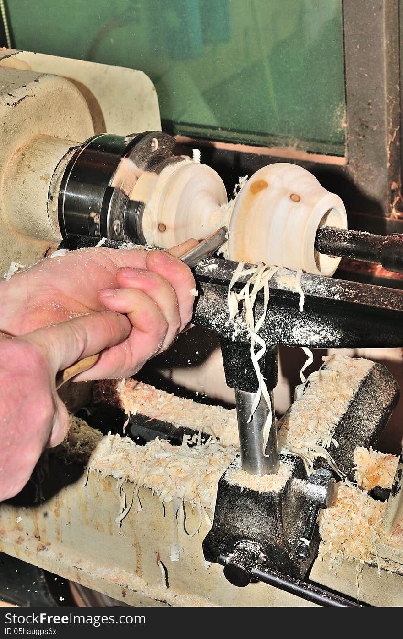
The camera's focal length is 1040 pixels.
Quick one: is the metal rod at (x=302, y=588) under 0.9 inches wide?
yep
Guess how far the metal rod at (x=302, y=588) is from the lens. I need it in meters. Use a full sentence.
The metal rod at (x=302, y=588) lies at roughly 0.687 meters from the camera.
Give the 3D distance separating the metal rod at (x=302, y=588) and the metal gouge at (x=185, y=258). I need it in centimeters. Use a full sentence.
The metal rod at (x=302, y=588) and the metal gouge at (x=185, y=258) sit about 23.5 centimeters from each other.
